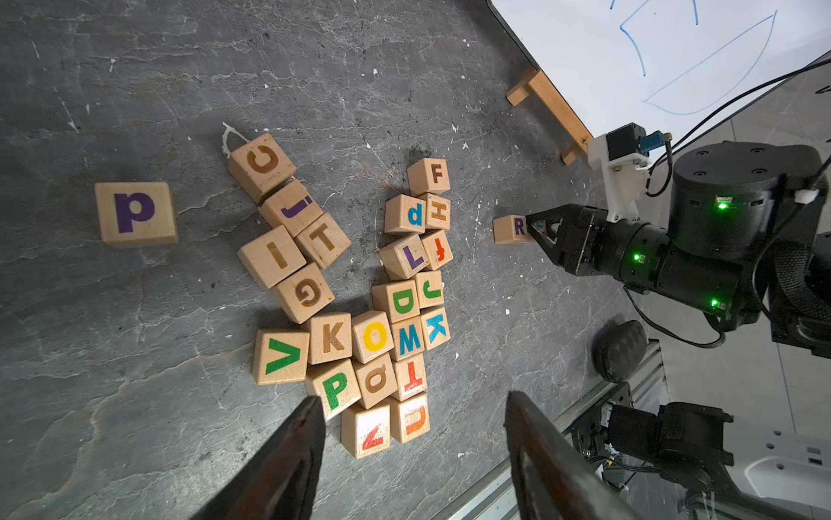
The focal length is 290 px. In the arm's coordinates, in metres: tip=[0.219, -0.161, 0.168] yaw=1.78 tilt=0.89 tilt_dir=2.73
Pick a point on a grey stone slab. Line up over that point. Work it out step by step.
Grey stone slab: pixel (140, 414)
Spot straight below the gripper: (305, 364)
Error right in the picture ≈ -0.084 m
Error up in the picture ≈ -0.023 m
Picture right, in the arm's axes = (cos(yaw), sin(yaw)) = (cos(1.78), sin(1.78)) = (-0.208, 0.978)
Picture up, in the arm's axes = (-sin(yaw), cos(yaw)) = (-0.978, -0.208)
Move = error right × picture right + error up × picture up = -0.084 × (-0.208, 0.978) + (-0.023) × (-0.978, -0.208) = (0.040, -0.077) m
Goal = tip + move = (0.219, -0.161) + (0.040, -0.077) = (0.259, -0.238) m
Length of the move = √(0.040² + (-0.077)²) = 0.087 m
Lined up already (within 0.02 m)? 0.087 ≥ 0.02, so no
